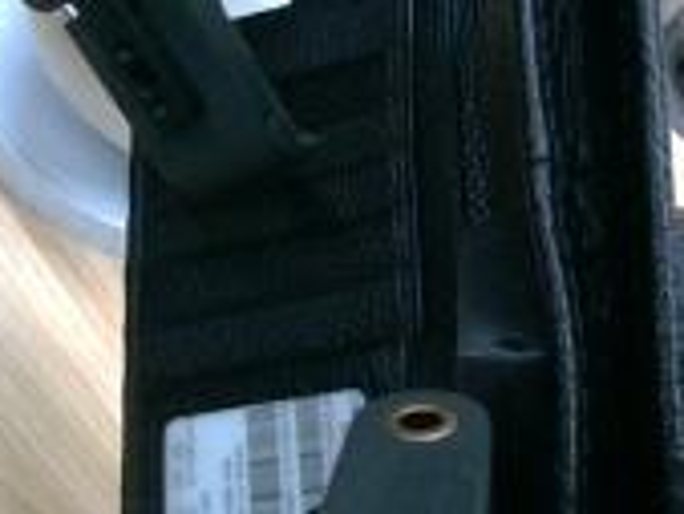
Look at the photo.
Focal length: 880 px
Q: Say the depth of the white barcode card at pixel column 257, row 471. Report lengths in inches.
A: Its depth is about 6 inches.
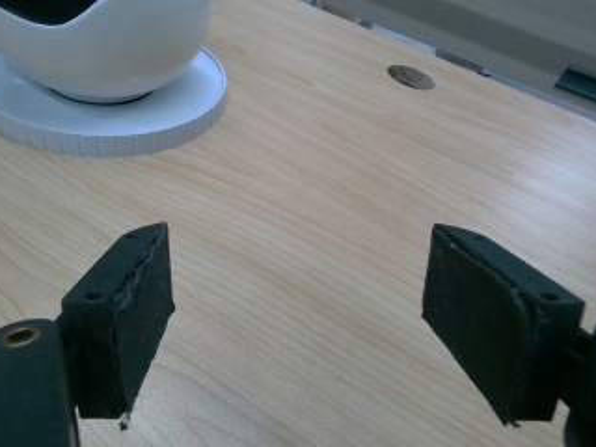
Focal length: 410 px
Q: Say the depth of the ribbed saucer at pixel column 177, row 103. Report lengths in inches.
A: Its depth is about 10 inches.
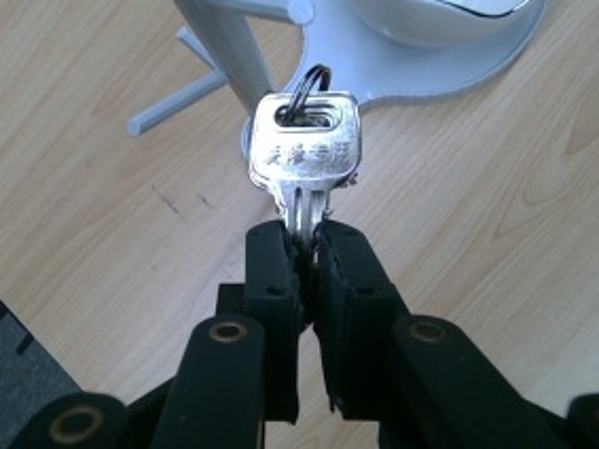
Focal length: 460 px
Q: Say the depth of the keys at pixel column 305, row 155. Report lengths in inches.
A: Its depth is about 4 inches.
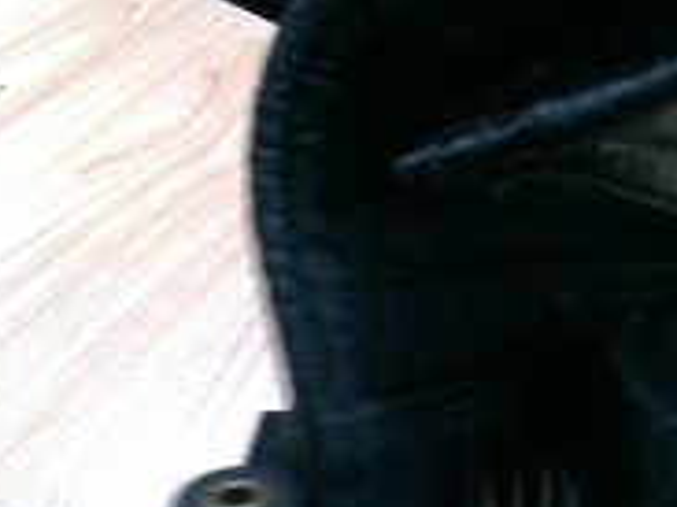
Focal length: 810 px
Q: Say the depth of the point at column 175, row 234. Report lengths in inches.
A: Its depth is about 13 inches.
